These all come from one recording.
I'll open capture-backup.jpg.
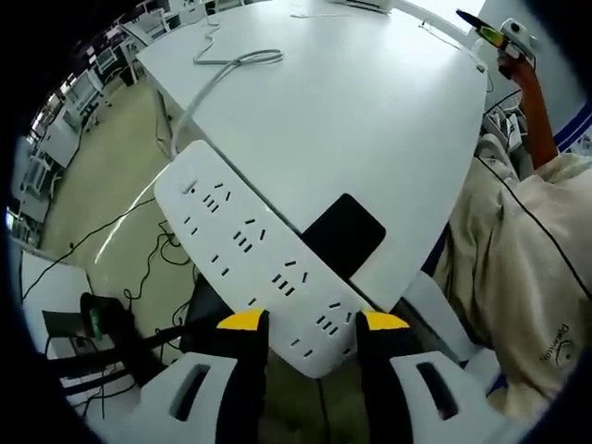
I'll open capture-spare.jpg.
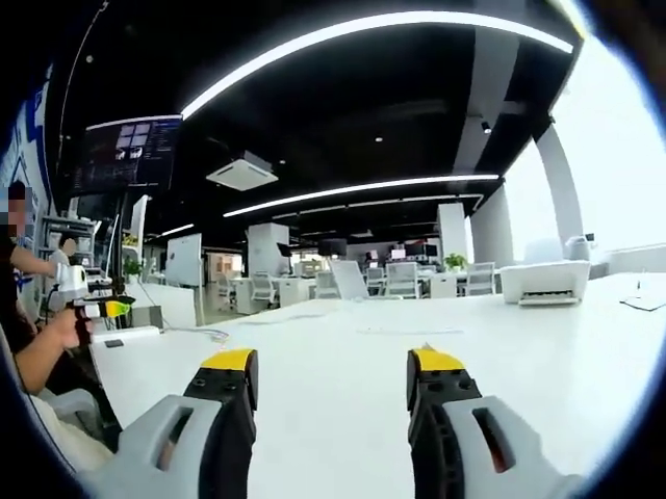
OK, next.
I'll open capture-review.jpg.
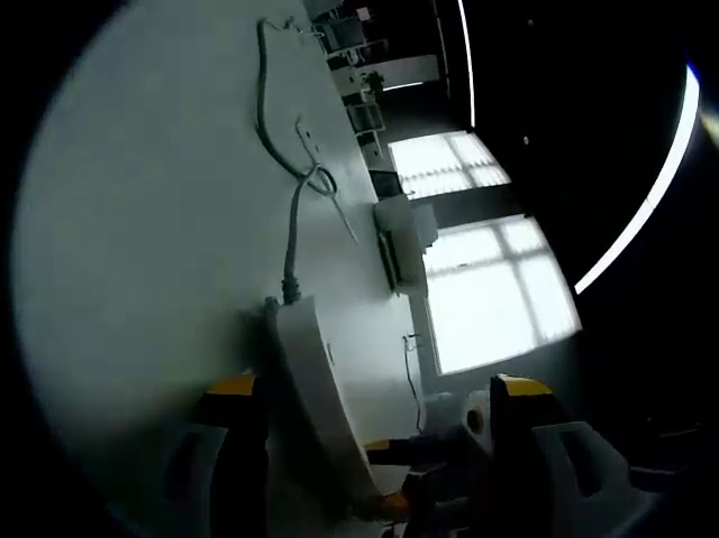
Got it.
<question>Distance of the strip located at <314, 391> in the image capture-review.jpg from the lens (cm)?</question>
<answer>That's 12.5 cm.</answer>
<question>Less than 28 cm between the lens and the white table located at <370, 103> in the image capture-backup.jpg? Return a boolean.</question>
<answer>True</answer>
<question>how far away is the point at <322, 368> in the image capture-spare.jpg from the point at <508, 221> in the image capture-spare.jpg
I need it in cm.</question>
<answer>~486.0 cm</answer>
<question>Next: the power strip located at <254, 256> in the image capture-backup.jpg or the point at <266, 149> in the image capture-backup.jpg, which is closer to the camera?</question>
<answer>The power strip located at <254, 256> in the image capture-backup.jpg, I think.</answer>
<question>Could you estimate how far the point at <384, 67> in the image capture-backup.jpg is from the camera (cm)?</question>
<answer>It's about 24.5 cm away.</answer>
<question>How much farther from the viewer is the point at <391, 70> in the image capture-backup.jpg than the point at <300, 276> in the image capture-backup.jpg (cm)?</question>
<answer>Around 11.5 cm deeper.</answer>
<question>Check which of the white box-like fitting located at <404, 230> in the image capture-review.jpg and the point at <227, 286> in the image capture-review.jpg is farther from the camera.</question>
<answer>The white box-like fitting located at <404, 230> in the image capture-review.jpg is more distant.</answer>
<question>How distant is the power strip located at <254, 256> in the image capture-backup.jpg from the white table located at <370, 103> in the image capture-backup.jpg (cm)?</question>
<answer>Best guess: 22.3 cm.</answer>
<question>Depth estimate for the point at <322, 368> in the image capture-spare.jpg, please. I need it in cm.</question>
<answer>The point at <322, 368> in the image capture-spare.jpg sits about 35.8 cm away.</answer>
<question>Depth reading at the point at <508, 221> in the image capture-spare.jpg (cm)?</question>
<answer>About 343.4 cm.</answer>
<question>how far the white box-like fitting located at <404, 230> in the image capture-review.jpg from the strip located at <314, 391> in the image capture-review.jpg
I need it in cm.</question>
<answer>About 85.4 cm apart.</answer>
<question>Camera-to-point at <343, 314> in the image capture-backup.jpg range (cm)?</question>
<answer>12.4 cm or so.</answer>
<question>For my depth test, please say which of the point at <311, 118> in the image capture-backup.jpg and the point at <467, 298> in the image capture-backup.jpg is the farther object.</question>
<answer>My answer is the point at <467, 298> in the image capture-backup.jpg.</answer>
